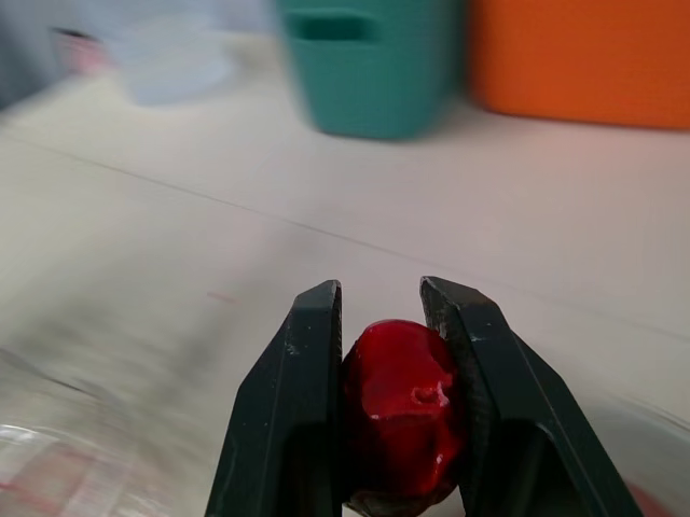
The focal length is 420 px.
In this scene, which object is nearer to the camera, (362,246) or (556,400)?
(556,400)

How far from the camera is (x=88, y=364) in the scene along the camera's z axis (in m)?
0.292

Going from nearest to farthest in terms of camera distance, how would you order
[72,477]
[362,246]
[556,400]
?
1. [556,400]
2. [72,477]
3. [362,246]

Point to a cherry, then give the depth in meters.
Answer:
(401, 405), 0.062 meters

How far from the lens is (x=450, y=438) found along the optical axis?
0.061 meters

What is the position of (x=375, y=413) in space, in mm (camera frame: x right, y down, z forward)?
(4, 23, 62)

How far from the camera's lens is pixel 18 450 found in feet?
0.833

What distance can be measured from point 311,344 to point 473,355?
0.025 meters

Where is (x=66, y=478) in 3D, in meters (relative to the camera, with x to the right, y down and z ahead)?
(-0.158, 0.124, 0.236)

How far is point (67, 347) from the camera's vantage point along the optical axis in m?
0.310

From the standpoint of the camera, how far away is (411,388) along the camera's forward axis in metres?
0.065

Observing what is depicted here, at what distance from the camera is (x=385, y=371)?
6.9 cm

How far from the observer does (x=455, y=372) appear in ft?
0.225

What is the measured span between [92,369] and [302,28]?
0.311m

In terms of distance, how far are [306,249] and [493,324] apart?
10.77 inches

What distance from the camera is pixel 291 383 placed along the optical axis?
60mm

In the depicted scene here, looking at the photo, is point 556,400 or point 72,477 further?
point 72,477

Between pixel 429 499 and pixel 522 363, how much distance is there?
0.024 meters
